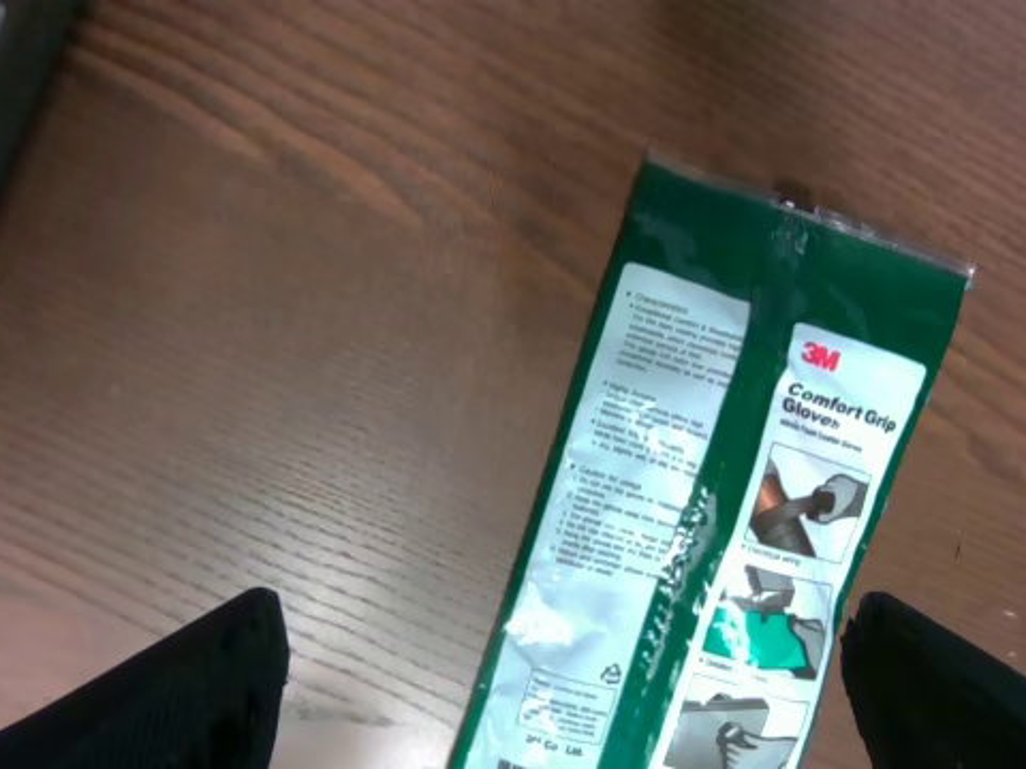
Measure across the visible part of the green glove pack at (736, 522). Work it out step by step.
Actual size ≈ 13.3 cm
Opposite edges: (549, 460), (858, 563)
Size in pixels = √((858 − 549)² + (563 − 460)²) = 326 px
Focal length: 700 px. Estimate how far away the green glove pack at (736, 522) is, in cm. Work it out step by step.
Depth = focal length × actual size ÷ size in pixels = 700 × 13.3 ÷ 326 = 28.6 cm
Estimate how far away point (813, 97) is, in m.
0.276
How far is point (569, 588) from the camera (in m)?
0.264
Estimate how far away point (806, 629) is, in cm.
27.2
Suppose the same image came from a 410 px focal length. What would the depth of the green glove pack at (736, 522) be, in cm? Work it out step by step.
Depth = focal length × actual size ÷ size in pixels = 410 × 13.3 ÷ 326 = 16.7 cm
